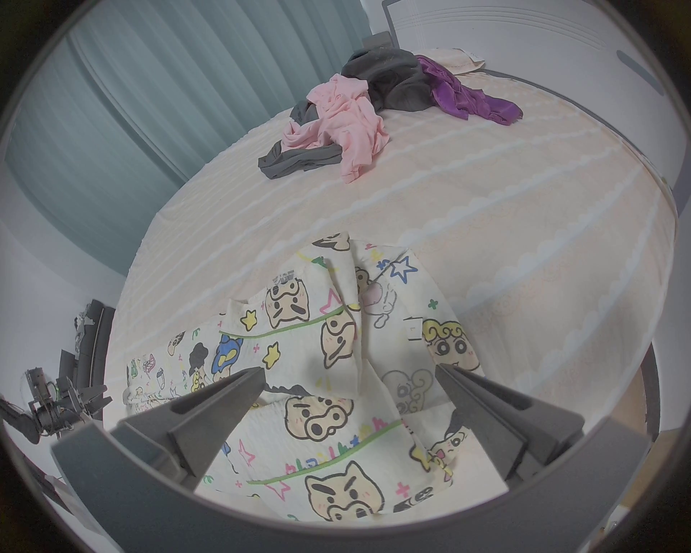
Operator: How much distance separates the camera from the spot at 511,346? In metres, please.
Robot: 0.10m from the camera.
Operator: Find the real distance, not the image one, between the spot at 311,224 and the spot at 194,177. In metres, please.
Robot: That's roughly 1.19m.
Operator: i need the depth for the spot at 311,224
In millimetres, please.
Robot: 230mm from the camera.
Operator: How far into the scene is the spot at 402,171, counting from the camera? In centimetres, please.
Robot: Approximately 22cm.
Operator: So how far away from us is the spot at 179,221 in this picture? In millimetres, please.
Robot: It's about 504mm away.
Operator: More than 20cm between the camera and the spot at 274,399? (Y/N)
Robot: N
